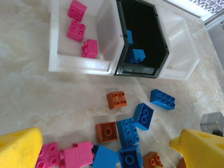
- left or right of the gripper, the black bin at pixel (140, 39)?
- Right.
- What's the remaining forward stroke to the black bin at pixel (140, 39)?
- 32.1 cm.
